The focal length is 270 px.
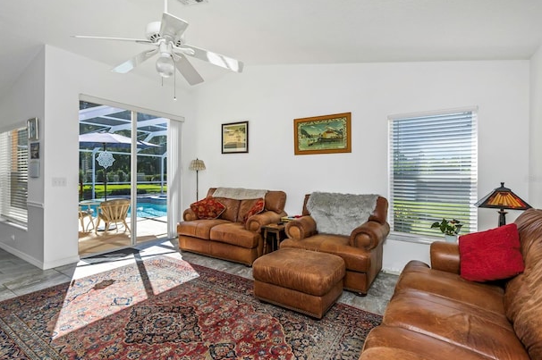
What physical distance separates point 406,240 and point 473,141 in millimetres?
1401

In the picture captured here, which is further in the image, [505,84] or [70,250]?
[70,250]

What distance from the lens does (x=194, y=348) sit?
1.94 meters

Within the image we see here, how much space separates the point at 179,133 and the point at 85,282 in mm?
3088

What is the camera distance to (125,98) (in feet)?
14.3

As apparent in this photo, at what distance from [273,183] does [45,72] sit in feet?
11.3

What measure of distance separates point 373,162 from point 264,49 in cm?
212

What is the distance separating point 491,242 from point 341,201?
168 centimetres

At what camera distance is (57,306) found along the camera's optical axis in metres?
2.51

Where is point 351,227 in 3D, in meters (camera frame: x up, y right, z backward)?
(-0.58, 0.99, -3.33)

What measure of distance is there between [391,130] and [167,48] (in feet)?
9.31

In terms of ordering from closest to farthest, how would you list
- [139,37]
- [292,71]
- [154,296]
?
[154,296] < [139,37] < [292,71]

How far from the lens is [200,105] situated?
17.9 feet

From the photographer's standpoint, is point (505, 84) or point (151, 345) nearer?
point (151, 345)

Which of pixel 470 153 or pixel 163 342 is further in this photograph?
pixel 470 153

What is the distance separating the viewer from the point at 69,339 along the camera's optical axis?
6.65ft

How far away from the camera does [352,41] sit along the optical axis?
9.53ft

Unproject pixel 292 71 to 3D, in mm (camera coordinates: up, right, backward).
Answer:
(1740, 336, -4308)

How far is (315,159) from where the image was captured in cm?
414

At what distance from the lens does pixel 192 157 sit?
18.1ft

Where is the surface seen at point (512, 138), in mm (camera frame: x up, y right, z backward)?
(454, 2595, -2921)

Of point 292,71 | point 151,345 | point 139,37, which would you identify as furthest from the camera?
point 292,71

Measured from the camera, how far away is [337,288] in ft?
8.44
